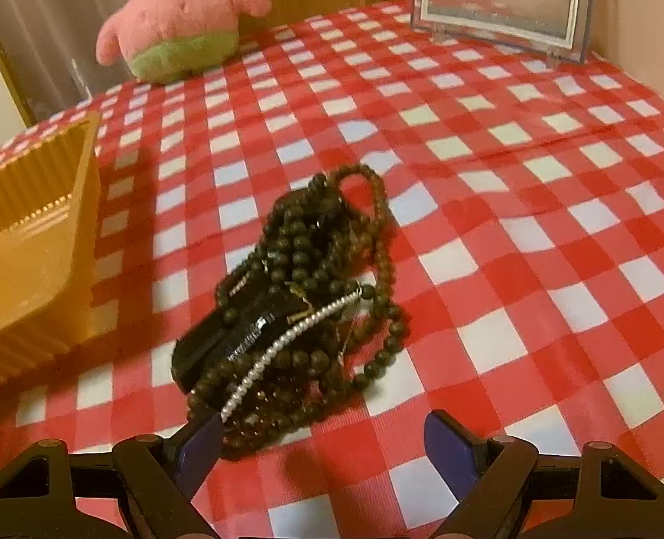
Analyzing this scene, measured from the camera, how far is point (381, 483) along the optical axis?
0.168 metres

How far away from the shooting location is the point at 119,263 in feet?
1.006

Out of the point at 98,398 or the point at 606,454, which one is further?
the point at 98,398

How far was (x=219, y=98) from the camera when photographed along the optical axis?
463mm

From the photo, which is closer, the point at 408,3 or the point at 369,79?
the point at 369,79

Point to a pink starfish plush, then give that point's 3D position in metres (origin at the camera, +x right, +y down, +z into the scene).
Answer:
(175,15), at (-0.189, -0.318, 0.457)

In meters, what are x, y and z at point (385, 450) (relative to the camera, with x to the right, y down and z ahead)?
(0.023, 0.077, 0.178)

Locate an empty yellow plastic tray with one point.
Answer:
(0, 268)

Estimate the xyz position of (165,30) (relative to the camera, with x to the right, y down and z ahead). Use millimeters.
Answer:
(-201, -301, 463)

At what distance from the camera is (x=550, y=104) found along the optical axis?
1.125ft

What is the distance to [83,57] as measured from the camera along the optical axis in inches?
48.75

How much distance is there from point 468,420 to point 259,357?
0.095 metres

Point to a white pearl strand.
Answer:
(289,335)

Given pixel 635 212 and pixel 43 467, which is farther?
pixel 635 212

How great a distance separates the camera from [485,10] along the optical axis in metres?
0.421

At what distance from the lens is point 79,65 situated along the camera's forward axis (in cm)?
125.2

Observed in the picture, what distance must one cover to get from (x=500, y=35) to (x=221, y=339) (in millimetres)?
445

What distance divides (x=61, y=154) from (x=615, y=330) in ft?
1.555

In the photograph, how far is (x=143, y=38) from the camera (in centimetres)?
47.1

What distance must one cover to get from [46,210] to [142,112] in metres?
0.186
